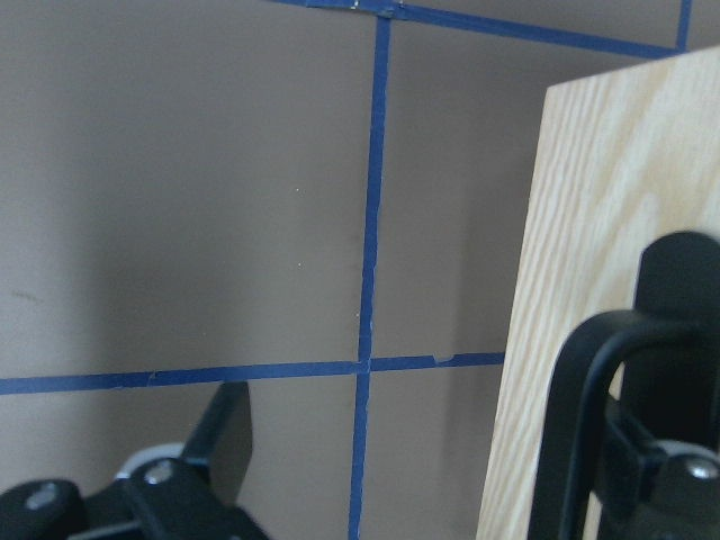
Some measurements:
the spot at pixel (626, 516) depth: 108 millimeters
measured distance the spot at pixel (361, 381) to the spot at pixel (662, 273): 251 millimeters
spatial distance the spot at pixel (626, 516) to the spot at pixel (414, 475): 305 millimeters
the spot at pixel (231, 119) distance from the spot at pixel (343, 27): 89 millimeters
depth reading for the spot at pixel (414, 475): 394 millimeters
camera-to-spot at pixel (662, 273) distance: 146 millimeters
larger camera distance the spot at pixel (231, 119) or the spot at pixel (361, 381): The spot at pixel (361, 381)
